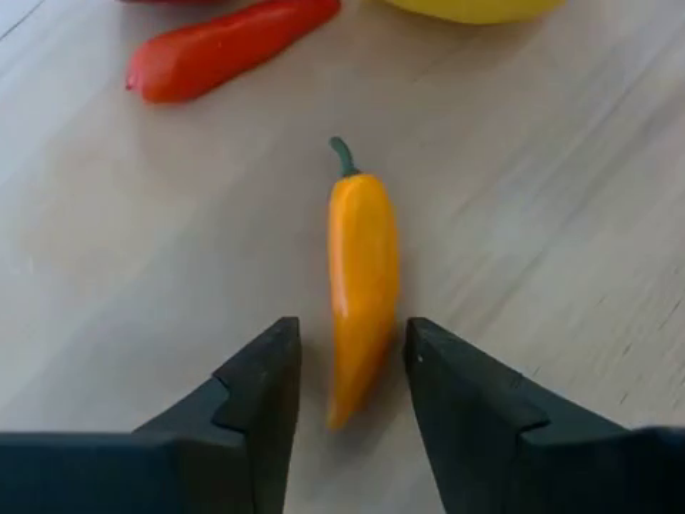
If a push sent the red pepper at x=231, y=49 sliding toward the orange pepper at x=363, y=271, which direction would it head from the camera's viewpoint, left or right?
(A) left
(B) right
B

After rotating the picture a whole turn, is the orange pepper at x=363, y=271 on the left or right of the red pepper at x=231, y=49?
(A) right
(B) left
A

